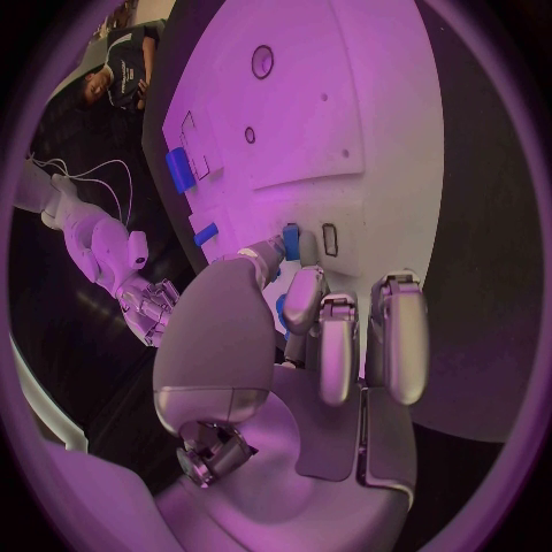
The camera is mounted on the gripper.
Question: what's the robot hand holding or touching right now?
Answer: it seems to be touching a small blue piece between its thumb and fingers.

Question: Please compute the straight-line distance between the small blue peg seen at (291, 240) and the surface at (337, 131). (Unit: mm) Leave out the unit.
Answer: 80

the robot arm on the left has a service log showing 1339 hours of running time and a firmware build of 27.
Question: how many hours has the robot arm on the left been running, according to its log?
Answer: it has been running for 1339 hours.

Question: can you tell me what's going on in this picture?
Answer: a wrist camera looks past a metallic robot hand at a pale board with outlined holes and some blue pieces, with another robot arm and a person off to the left.

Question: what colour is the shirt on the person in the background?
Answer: the shirt is black.

